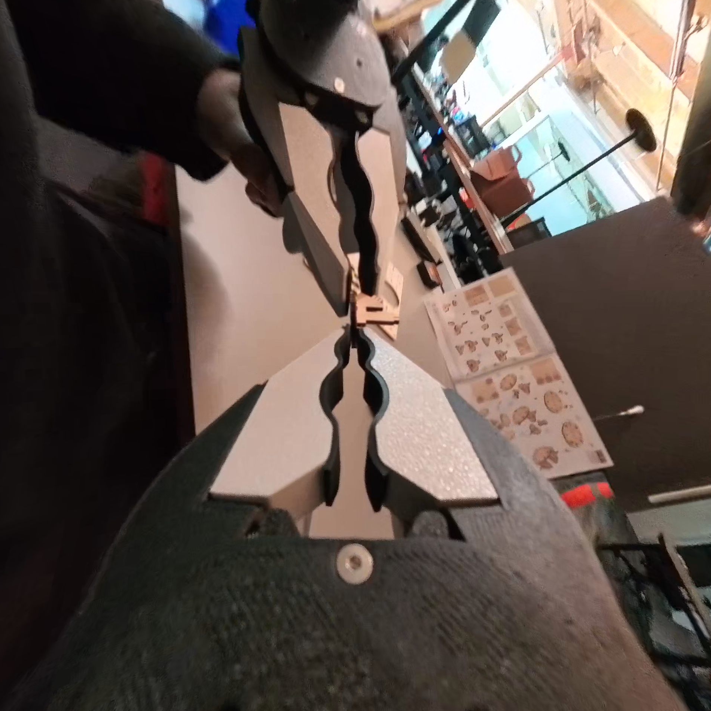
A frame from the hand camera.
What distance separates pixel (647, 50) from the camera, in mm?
4119 mm.
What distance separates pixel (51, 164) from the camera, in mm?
758 mm.
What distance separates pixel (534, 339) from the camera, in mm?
508 mm.
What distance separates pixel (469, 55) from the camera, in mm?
2163 mm.
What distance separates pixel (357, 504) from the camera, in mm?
268 mm.
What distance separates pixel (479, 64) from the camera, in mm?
4883 mm.
